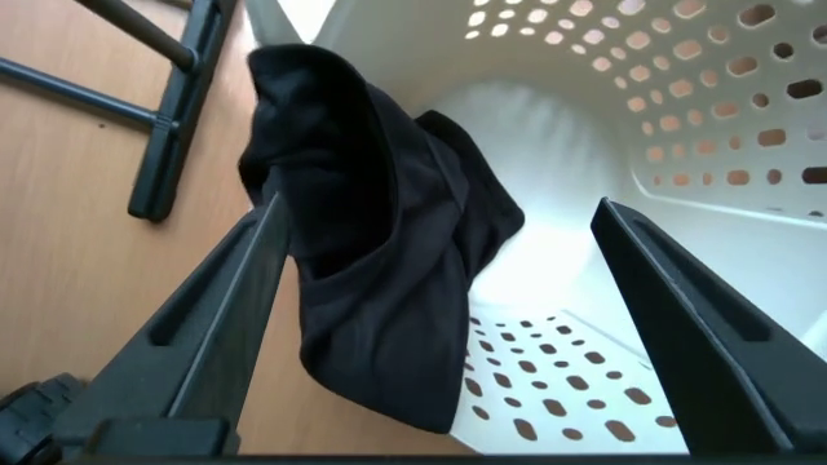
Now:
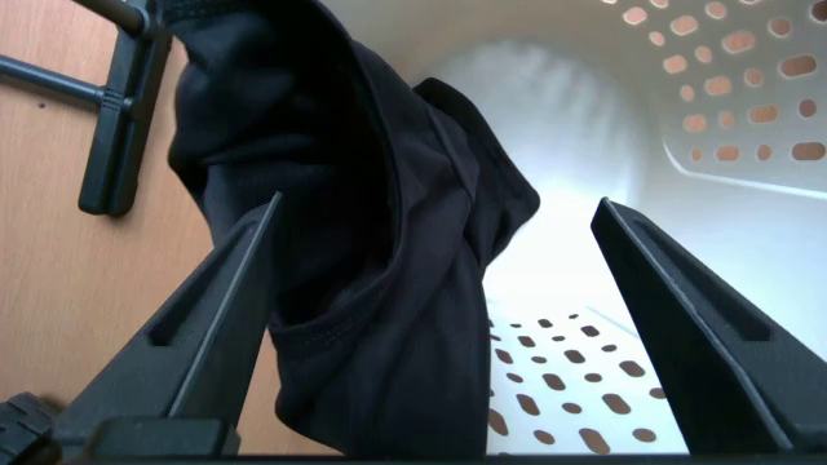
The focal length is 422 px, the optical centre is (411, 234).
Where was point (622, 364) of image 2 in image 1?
[588, 356]
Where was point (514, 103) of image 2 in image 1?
[504, 134]
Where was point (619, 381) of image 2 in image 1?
[583, 367]
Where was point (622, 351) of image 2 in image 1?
[588, 346]
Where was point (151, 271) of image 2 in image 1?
[182, 271]
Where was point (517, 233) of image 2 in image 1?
[504, 245]
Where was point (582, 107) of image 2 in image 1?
[562, 139]
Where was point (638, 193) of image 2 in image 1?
hidden
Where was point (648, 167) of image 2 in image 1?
[618, 191]
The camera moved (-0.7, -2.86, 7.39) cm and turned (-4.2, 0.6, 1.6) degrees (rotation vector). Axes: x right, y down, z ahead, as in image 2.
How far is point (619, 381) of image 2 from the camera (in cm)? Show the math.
Match in image 1: (583, 367)
Lens distortion: small
Corrected for the turn = (583, 367) rotated by (4.2, -0.6, -1.6) degrees = (578, 329)
Disparity in y = 329 − 381 = -52 px
Pixels from centre = 329 − 234 = 95 px
Depth = (focal length × move down − pixels from centre × move ahead) / disparity = (422 × (-2.86) − 95 × 7.39) / (-52) = (-1206.92 − 702.05) / (-52) = -1908.97 / (-52) = 36.7 cm
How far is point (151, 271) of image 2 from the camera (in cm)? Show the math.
Match in image 1: (182, 271)
Lens distortion: small
Corrected for the turn = (182, 271) rotated by (4.2, -0.6, -1.6) degrees = (178, 247)
Disparity in x = 178 − 151 = 27 px
Pixels from centre = 178 − 411 = -233 px
Depth = (focal length × move right − pixels from centre × move ahead) / disparity = (422 × (-0.7) − (-233) × 7.39) / 27 = (-295.4 − (-1721.87)) / 27 = 1426.47 / 27 = 52.8 cm
